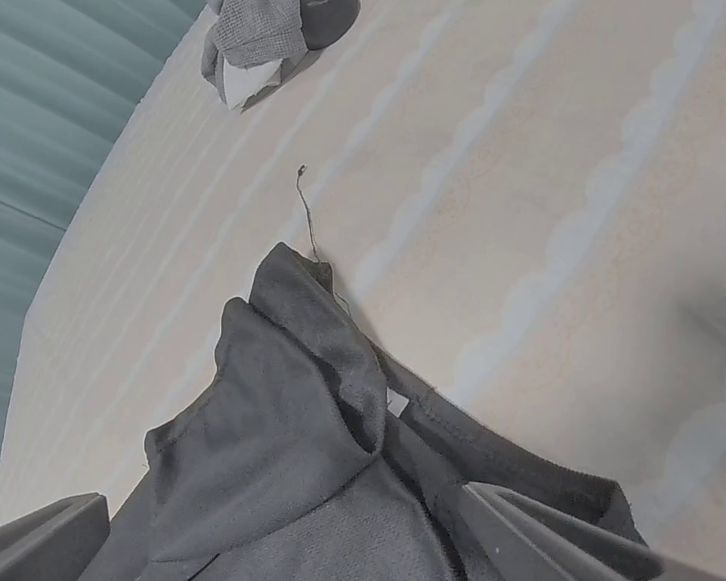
**Question:** Please report the distance between the lens and pixel (599, 149). Answer in a sentence.
**Answer:** The distance from the camera to pixel (599, 149) is 14.9 centimetres.

**Question:** Depth to pixel (156, 248), please. Answer in a sentence.
**Answer:** The estimated depth of pixel (156, 248) from the camera is 40.2 centimetres.

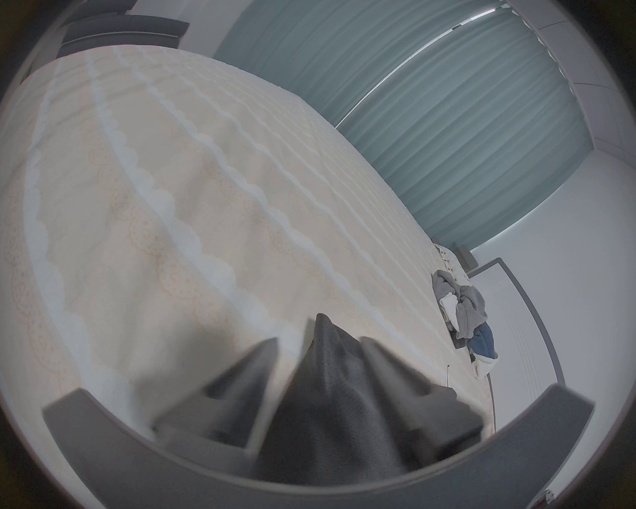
**Question:** Please report the distance between the lens and pixel (368, 317). Answer in a sentence.
**Answer:** The distance from the camera to pixel (368, 317) is 16.2 centimetres.

**Question:** Depth to pixel (231, 190), please. Answer in a sentence.
**Answer:** The estimated depth of pixel (231, 190) from the camera is 12.7 centimetres.

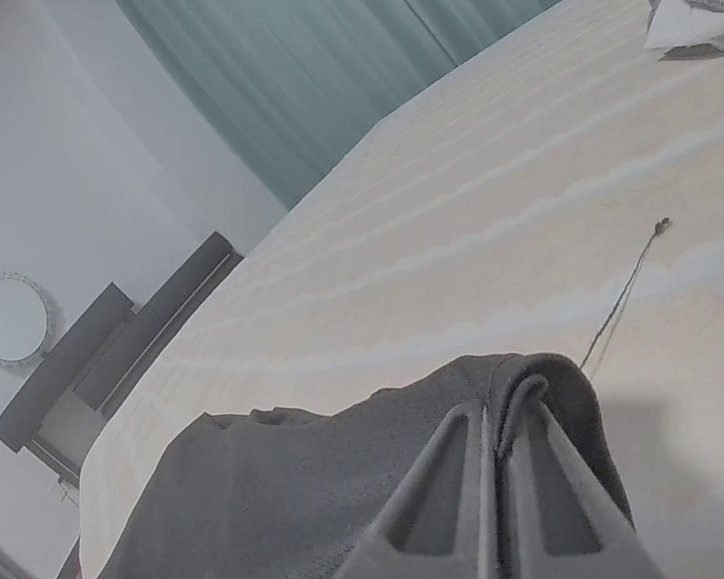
**Question:** Please report the distance between the lens and pixel (367, 379). Answer in a sentence.
**Answer:** The distance from the camera to pixel (367, 379) is 21.8 centimetres.

**Question:** Depth to pixel (552, 200), please. Answer in a sentence.
**Answer:** The estimated depth of pixel (552, 200) from the camera is 19.3 centimetres.

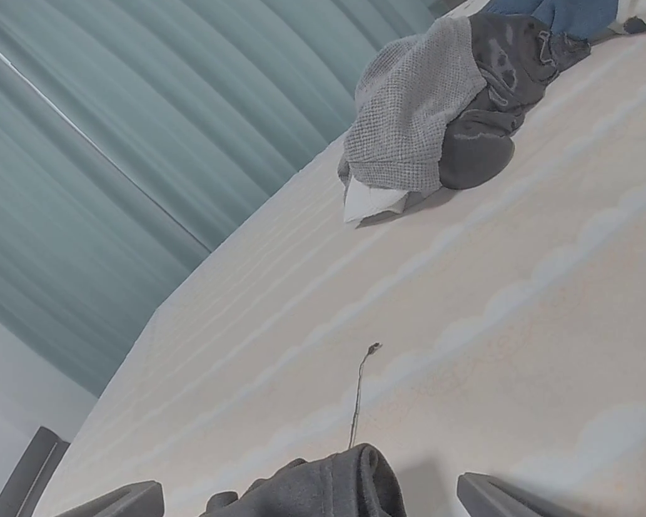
**Question:** Please report the distance between the lens and pixel (226, 161). Answer in a sentence.
**Answer:** The distance from the camera to pixel (226, 161) is 144.7 centimetres.

**Question:** Depth to pixel (15, 454), please. Answer in a sentence.
**Answer:** The estimated depth of pixel (15, 454) from the camera is 139.2 centimetres.

